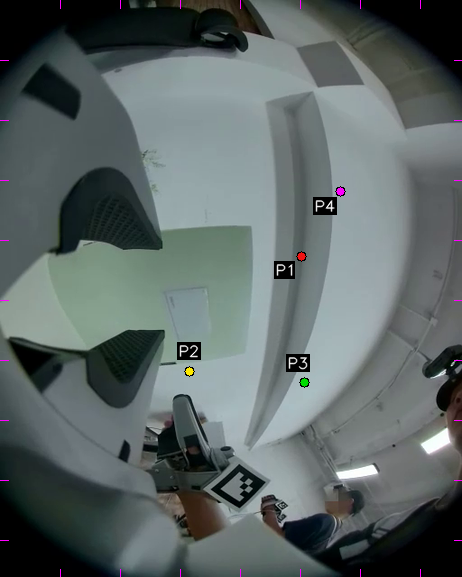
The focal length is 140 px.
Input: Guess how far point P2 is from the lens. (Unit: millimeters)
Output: 728
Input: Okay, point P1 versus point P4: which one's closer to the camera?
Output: point P4
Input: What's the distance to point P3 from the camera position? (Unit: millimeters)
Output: 769
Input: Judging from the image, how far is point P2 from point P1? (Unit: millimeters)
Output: 885
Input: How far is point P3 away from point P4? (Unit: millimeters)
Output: 1093
